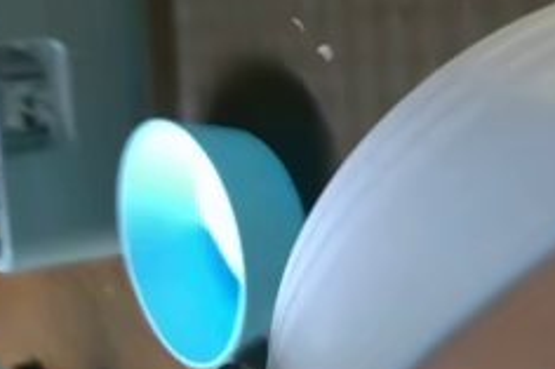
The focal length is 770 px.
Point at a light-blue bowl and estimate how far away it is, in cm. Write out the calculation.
Location: (184, 278)
Opposite edges: (189, 365), (219, 127)
Size in the image = √((219 - 189)² + (365 - 127)²) = 240 px
Physical size ≈ 11.8 cm
Depth = focal length · physical size / size in the image = 770 · 11.8 / 240 = 37.9 cm
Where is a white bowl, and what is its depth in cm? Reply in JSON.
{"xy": [471, 247], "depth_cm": 6.6}
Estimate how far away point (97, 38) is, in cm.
43.5
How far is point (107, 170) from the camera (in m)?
0.448
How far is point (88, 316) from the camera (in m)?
0.615
